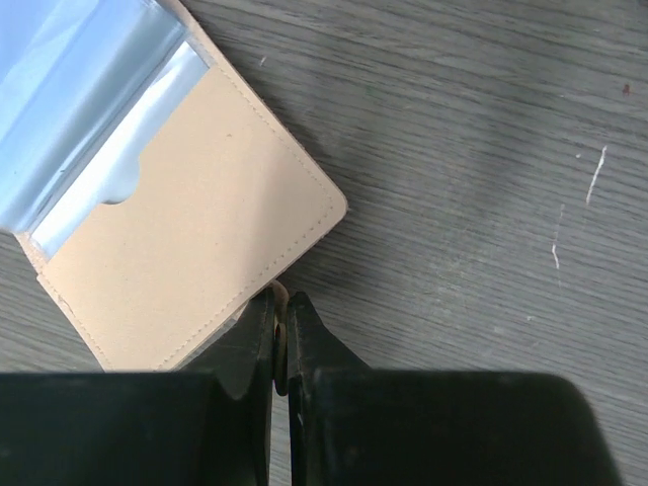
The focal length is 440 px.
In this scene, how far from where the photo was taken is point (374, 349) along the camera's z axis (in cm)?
15.7

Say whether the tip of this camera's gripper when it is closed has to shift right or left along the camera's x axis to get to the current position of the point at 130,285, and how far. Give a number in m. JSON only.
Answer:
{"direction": "left", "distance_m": 0.049}

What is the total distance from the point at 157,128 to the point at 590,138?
0.129 metres

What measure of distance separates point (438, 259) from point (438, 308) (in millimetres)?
17

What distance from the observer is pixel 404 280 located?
0.490 ft

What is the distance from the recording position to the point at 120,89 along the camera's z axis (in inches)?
5.15

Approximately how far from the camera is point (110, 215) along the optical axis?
0.455ft

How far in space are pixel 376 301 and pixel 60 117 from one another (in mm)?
118

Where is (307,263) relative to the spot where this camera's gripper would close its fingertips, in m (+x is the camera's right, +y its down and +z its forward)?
(0.009, -0.013, 0.002)

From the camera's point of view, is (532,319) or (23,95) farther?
(532,319)

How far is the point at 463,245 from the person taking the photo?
0.144 metres

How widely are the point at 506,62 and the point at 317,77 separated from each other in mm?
54

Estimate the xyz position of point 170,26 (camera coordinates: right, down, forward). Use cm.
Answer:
(-4.5, -6.4, 12.6)

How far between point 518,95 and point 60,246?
0.508 ft

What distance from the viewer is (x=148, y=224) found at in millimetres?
136

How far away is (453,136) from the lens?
136mm

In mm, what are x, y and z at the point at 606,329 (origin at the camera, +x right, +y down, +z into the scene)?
(91, 28, 148)

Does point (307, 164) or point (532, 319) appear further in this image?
point (532, 319)

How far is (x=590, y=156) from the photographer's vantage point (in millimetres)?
134

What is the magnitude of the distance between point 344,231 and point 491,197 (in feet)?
0.152

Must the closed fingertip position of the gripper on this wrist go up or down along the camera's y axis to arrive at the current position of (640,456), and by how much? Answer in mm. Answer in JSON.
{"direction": "down", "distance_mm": 54}

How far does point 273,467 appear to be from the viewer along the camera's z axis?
102 mm

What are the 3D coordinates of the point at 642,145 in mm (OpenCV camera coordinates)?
(91, -28, 132)

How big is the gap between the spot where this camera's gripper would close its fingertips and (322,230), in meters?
0.036
